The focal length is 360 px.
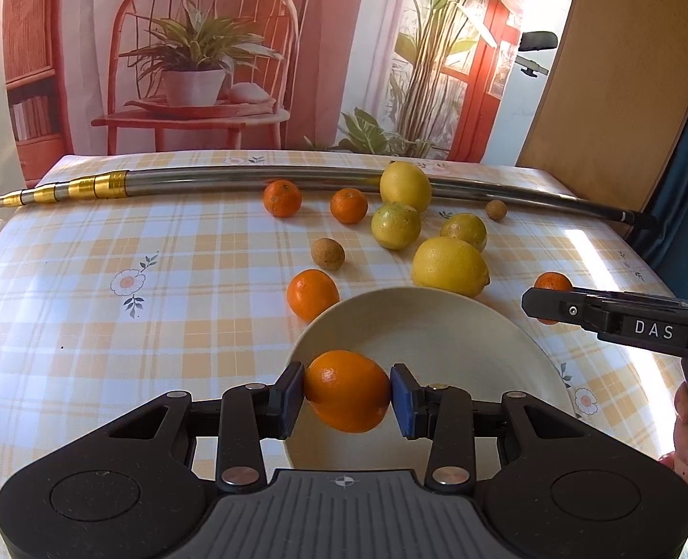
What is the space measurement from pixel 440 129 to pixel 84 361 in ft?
2.695

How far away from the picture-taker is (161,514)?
0.045 meters

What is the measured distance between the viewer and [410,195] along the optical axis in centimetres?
35.3

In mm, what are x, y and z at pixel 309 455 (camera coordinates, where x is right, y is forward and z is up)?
(-18, 166, -89)

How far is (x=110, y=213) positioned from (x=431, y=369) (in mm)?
341

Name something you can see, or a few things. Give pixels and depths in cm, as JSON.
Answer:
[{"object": "long metal telescopic pole", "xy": [256, 180], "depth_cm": 36.5}, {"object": "cream plate", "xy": [447, 345], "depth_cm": 25.3}, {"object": "mandarin", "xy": [346, 390], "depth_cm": 12.8}, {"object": "desk", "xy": [89, 259], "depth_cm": 26.2}, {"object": "large lemon", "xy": [449, 266], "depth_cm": 26.6}]

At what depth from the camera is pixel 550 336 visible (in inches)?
11.26

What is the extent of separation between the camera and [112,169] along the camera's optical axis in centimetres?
38.2

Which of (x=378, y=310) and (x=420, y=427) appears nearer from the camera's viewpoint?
(x=420, y=427)

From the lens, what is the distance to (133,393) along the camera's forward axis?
0.617ft

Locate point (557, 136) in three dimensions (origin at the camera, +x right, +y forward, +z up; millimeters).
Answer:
(453, 616, 306)

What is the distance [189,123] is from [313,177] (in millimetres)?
489

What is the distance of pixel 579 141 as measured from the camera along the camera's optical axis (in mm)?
589

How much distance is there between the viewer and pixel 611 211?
51.2 centimetres

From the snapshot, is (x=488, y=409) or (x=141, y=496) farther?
(x=488, y=409)

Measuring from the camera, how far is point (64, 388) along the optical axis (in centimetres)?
17.5

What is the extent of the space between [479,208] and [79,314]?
17.96 inches

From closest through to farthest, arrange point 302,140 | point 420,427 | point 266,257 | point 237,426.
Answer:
point 237,426 → point 420,427 → point 266,257 → point 302,140
